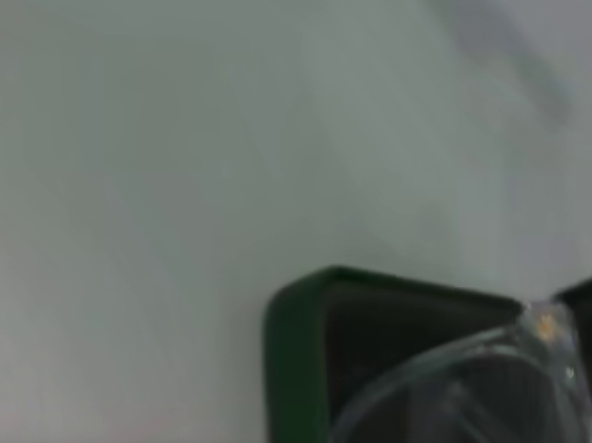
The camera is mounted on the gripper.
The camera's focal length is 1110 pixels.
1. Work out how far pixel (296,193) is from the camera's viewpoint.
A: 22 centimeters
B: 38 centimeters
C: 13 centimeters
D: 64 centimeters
A: 22 centimeters
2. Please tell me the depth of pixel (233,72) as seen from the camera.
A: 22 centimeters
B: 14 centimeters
A: 22 centimeters
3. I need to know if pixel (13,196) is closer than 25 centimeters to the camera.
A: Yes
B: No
A: Yes
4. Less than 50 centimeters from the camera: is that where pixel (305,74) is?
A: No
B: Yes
B: Yes
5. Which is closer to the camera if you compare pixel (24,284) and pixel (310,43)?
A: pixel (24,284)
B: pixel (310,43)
A: pixel (24,284)
